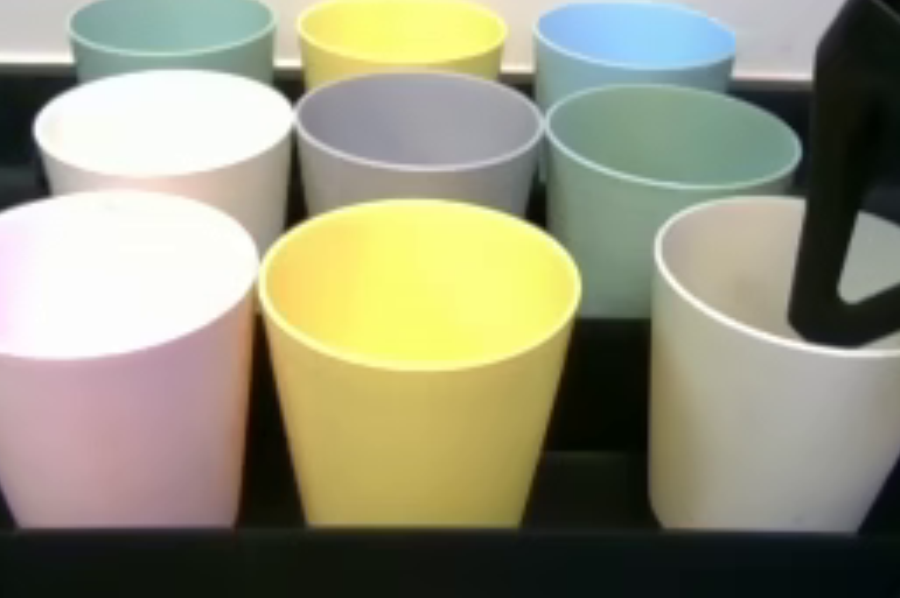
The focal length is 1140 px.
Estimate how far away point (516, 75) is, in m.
0.47
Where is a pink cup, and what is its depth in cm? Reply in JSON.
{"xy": [89, 358], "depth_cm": 22.9}
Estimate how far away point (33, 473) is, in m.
0.25
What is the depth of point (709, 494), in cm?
28.0
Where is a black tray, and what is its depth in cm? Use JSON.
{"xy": [390, 568], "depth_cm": 26.1}
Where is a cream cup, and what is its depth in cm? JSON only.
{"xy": [789, 414], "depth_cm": 25.3}
